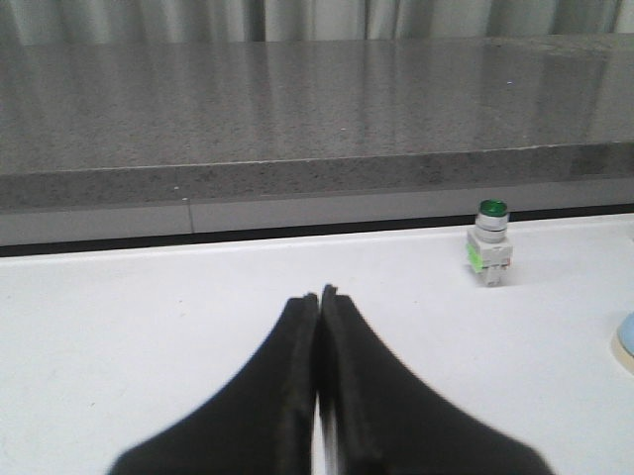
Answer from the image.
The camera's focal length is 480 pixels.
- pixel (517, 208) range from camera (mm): 566
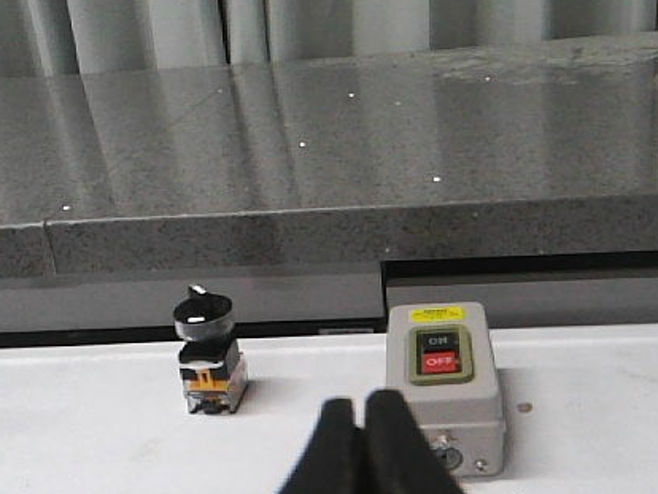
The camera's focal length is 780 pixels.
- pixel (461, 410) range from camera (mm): 378
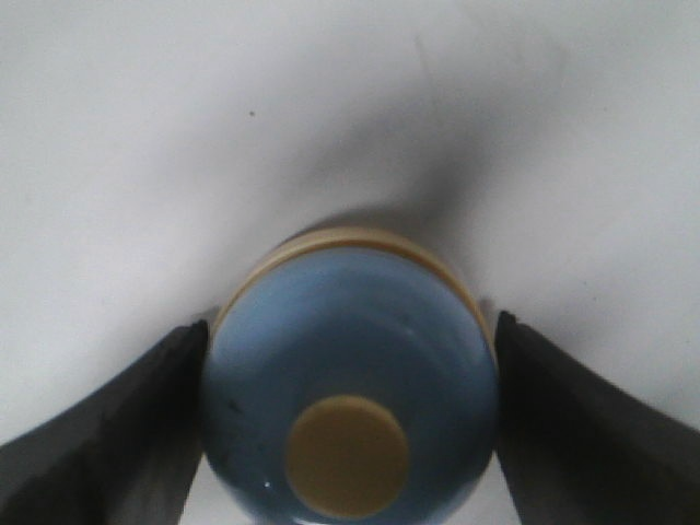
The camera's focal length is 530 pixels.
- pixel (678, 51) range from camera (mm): 135
